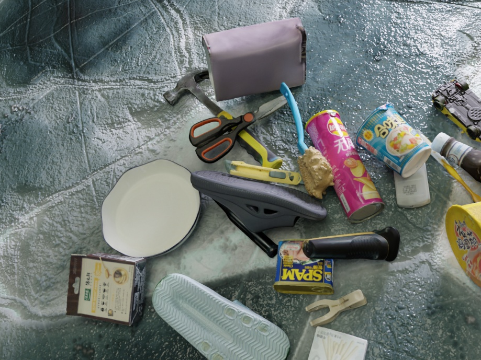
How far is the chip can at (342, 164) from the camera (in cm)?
88.6
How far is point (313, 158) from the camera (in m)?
0.883
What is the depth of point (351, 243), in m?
0.769
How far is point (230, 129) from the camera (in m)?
0.951
